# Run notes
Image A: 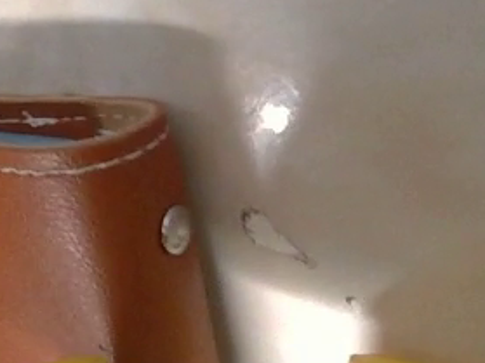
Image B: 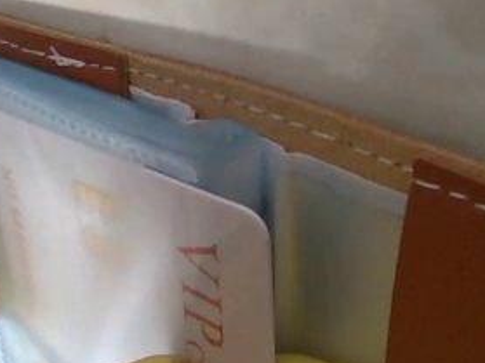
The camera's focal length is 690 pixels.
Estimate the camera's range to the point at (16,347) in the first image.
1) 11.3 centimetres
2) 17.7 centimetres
1
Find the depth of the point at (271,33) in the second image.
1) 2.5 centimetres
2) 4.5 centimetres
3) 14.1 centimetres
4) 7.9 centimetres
4
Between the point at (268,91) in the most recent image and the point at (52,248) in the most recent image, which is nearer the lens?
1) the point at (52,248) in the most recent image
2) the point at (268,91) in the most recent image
2
